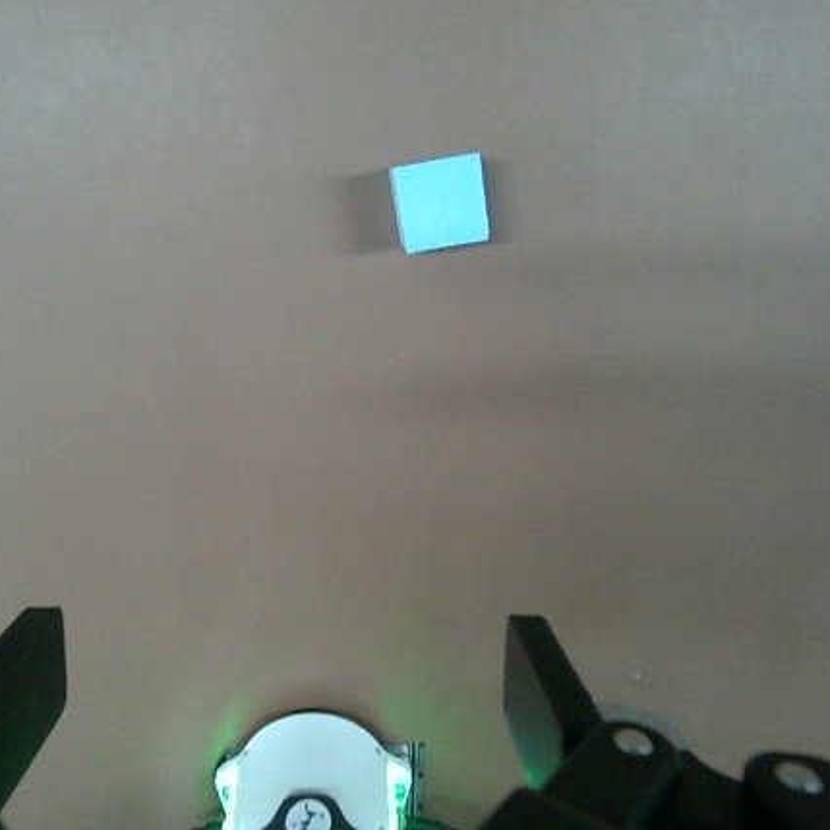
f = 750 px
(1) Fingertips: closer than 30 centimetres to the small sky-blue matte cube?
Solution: no
